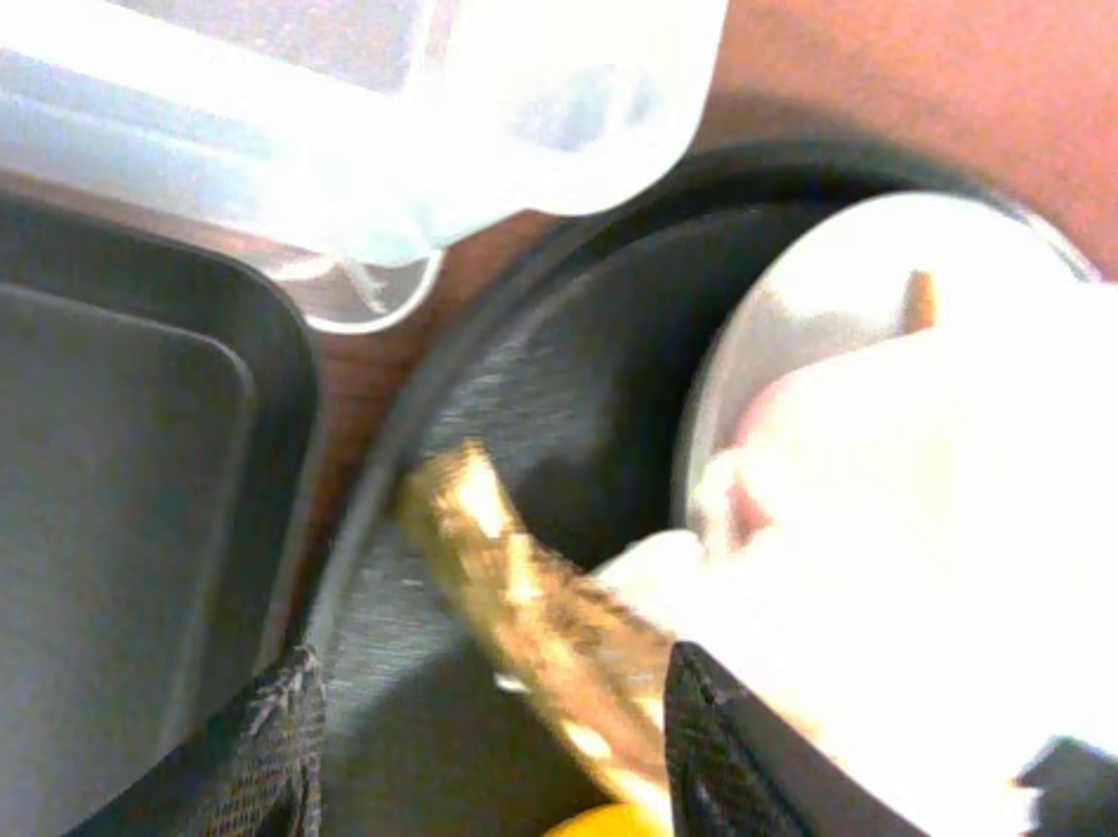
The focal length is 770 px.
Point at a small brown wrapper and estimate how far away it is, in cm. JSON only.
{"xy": [510, 588], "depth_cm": 15.7}
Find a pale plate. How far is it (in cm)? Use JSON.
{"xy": [807, 295], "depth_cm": 23.7}
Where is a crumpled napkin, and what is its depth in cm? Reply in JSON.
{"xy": [923, 555], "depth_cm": 17.4}
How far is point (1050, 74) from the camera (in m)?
0.313
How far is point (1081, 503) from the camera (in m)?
0.171
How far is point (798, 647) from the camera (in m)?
0.184
